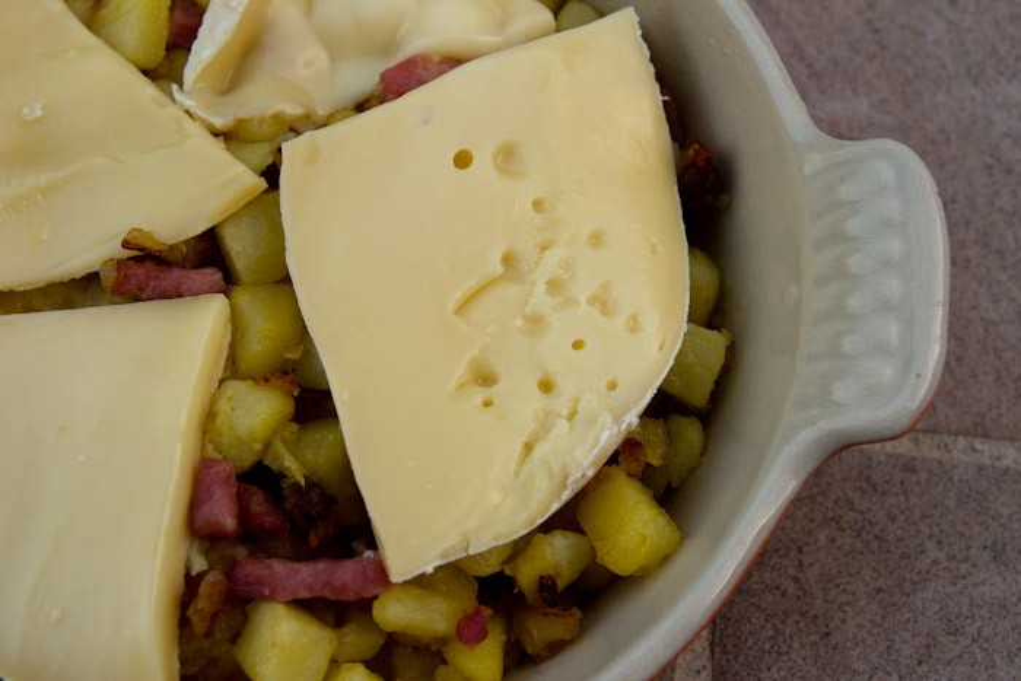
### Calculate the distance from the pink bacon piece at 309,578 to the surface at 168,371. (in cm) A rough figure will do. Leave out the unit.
5

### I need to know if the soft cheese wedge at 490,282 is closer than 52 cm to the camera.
yes

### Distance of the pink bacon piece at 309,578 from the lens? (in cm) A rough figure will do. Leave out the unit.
28

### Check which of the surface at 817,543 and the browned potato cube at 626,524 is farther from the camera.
surface at 817,543

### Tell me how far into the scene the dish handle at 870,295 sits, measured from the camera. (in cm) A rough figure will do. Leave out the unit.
27

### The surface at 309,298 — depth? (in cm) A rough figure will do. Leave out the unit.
29

